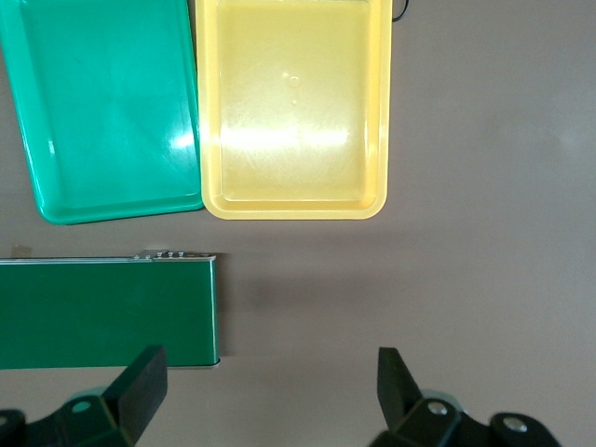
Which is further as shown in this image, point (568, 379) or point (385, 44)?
point (568, 379)

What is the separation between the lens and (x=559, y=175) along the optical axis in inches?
21.62

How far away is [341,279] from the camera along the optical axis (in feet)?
1.845

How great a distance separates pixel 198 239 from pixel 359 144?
0.281 meters

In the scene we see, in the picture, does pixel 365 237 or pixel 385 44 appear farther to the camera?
pixel 365 237

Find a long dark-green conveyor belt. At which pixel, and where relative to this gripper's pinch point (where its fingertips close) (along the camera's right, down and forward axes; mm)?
(103, 312), offset (-258, 60, 325)

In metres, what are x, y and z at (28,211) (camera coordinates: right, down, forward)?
(-0.408, -0.020, 0.535)

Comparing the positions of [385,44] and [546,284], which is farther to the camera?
[546,284]

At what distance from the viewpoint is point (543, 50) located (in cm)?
52.4

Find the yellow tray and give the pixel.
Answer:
[293,112]

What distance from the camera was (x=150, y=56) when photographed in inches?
20.03

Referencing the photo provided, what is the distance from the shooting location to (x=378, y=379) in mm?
149

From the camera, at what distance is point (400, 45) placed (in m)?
0.517

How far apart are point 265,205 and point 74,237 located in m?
0.296

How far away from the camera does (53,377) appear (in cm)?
57.0

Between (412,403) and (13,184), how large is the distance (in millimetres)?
632

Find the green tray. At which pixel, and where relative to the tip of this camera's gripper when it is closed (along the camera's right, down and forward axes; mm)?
(103, 103), offset (-273, -235, 352)

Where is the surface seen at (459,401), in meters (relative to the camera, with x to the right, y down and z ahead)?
(0.266, 0.296, 0.597)

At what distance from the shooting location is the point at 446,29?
0.516 m

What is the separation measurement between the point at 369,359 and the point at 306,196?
284 millimetres
